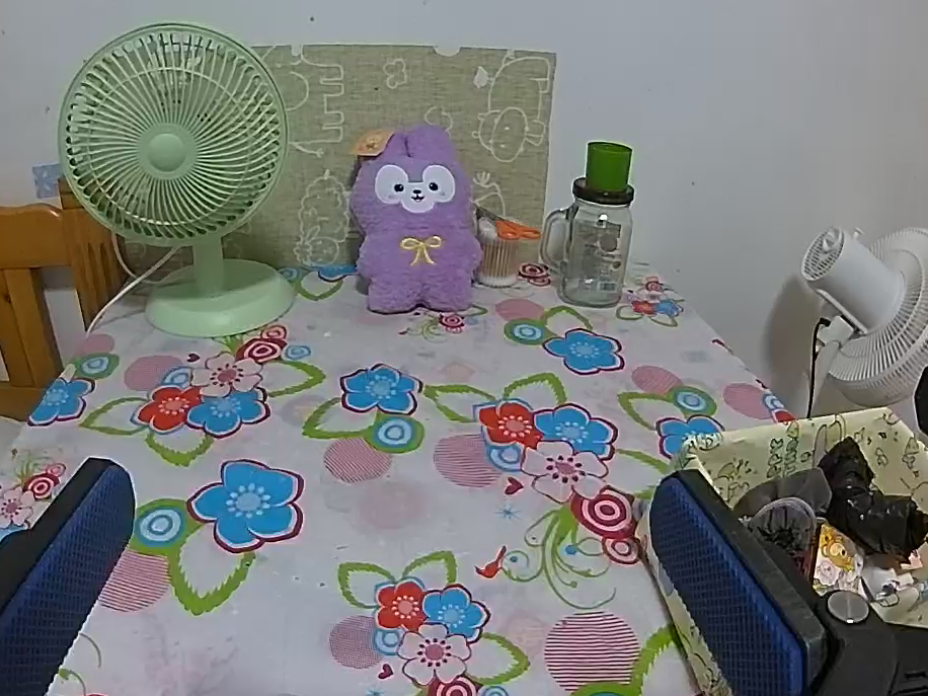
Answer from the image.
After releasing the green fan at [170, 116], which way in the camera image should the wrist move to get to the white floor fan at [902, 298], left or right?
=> Right.
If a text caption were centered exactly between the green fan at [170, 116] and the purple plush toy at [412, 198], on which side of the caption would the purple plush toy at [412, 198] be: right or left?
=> Right.
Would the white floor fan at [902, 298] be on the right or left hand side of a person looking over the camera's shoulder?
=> Right.
